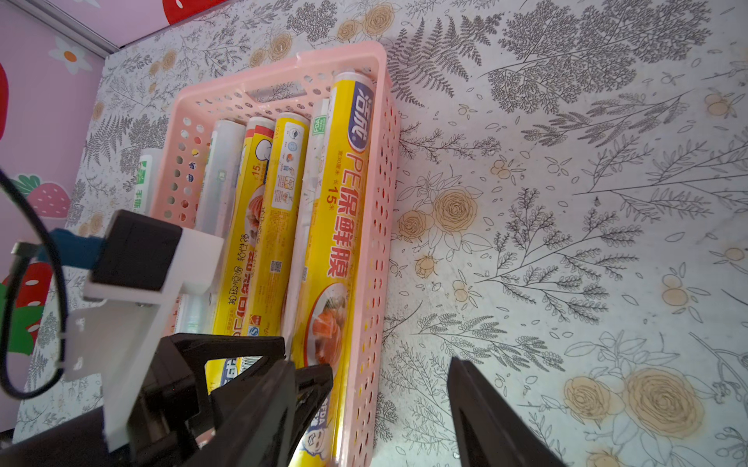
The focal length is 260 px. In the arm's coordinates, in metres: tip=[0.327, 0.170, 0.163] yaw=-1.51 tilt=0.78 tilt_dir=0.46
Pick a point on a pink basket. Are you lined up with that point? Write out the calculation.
Pink basket: pixel (211, 101)
Going straight down, the gripper lands at: (431, 332)
Error right in the image ≈ -0.224 m
Error up in the image ≈ 0.228 m
Image right, in the arm's axes = (cos(yaw), sin(yaw)) = (cos(-1.51), sin(-1.51)) = (0.061, -0.998)
Image up, in the arm's axes = (-sin(yaw), cos(yaw)) = (0.998, 0.061)
Move = error right × image right + error up × image up = -0.224 × (0.061, -0.998) + 0.228 × (0.998, 0.061) = (0.214, 0.237) m
New position = tip + move = (0.327, 0.170) + (0.214, 0.237) = (0.541, 0.407) m
Length of the move = √(0.214² + 0.237²) = 0.319 m
Lined up (within 0.02 m)? 0.319 ≥ 0.02, so no
